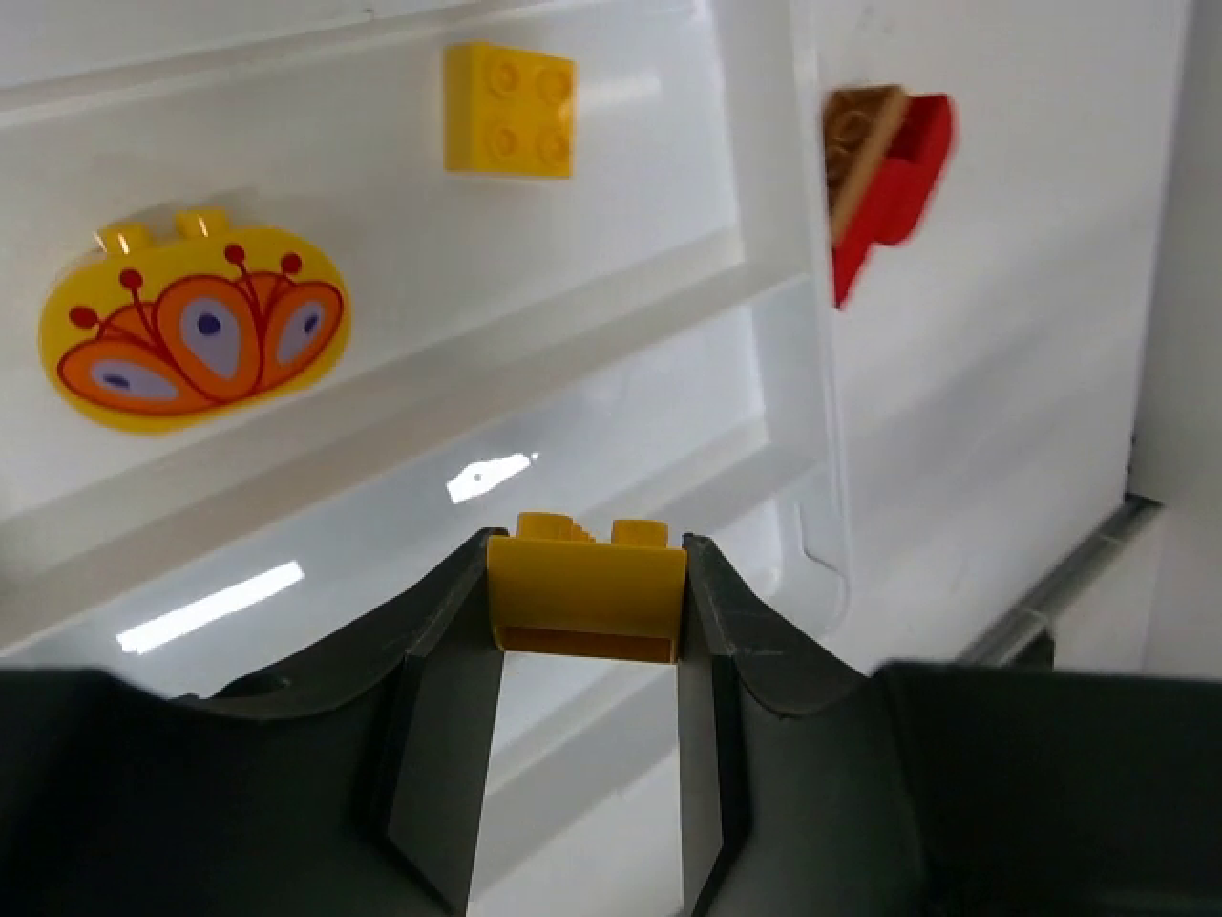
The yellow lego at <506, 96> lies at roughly 19.7cm from the camera.
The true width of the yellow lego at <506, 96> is 3.5cm.
